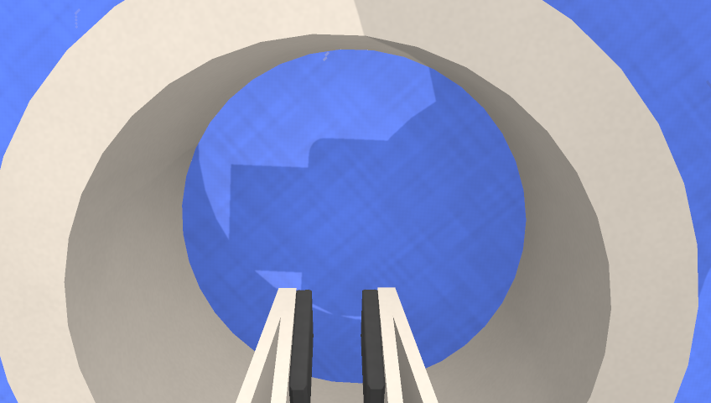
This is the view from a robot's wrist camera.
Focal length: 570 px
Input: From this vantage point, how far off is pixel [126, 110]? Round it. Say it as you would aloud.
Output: seven centimetres
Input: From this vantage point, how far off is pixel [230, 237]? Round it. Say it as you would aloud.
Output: thirteen centimetres
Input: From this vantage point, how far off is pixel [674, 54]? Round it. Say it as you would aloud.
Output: twelve centimetres
